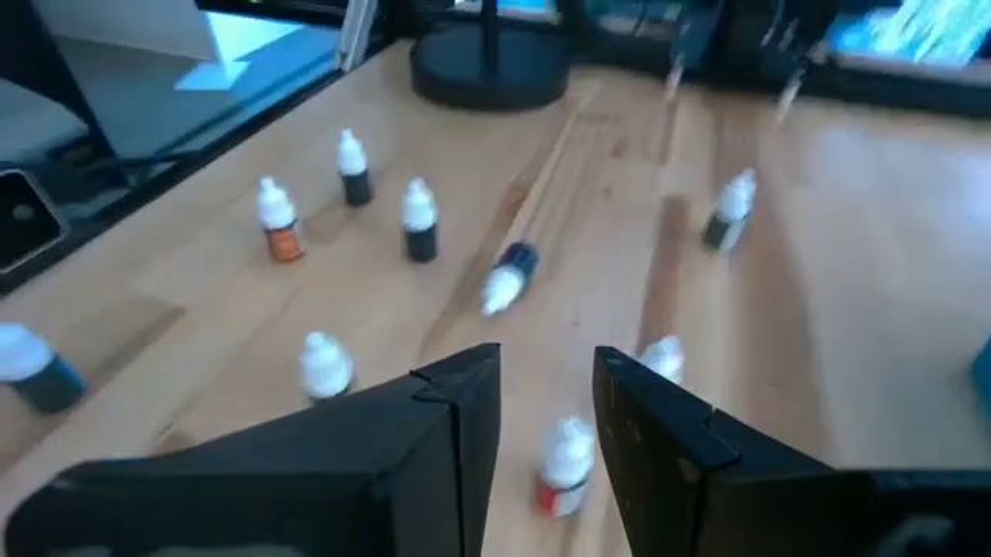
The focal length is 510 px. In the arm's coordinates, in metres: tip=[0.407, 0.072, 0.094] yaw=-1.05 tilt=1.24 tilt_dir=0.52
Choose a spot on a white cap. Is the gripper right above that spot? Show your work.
White cap: pixel (25, 350)
Going straight down, the gripper lands: below the picture
Offset right in the picture ≈ -0.196 m
Offset up in the picture ≈ 0.059 m
Picture right, in the arm's axes = (cos(yaw), sin(yaw)) = (cos(-1.05), sin(-1.05)) = (0.498, -0.867)
Picture up, in the arm's axes = (-sin(yaw), cos(yaw)) = (0.867, 0.498)
Move = offset right × picture right + offset up × picture up = -0.196 × (0.498, -0.867) + 0.059 × (0.867, 0.498) = (-0.046, 0.199) m
Target = tip + move = (0.407, 0.072) + (-0.046, 0.199) = (0.361, 0.271) m
Distance to move = √((-0.046)² + 0.199²) = 0.204 m
Lined up (within 0.02 m)? 0.204 ≥ 0.02, so no
